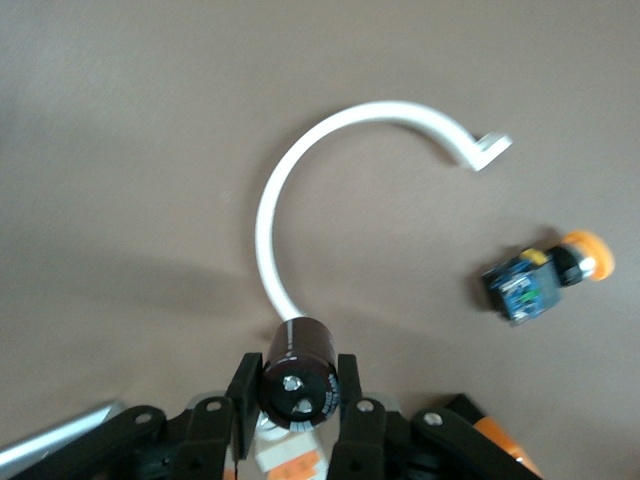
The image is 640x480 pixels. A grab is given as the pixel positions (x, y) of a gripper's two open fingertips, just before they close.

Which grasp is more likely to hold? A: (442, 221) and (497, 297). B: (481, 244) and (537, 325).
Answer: B

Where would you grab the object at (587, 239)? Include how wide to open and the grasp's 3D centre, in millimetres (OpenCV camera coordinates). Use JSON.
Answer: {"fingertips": [[533, 213], [550, 319]], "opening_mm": 83, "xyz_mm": [159, 17, 280]}

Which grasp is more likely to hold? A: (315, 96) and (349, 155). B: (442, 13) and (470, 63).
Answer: A

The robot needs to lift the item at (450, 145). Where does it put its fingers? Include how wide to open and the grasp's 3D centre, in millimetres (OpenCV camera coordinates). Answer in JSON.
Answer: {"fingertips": [[302, 112], [334, 154]], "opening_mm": 32, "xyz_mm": [-3, -68, 239]}

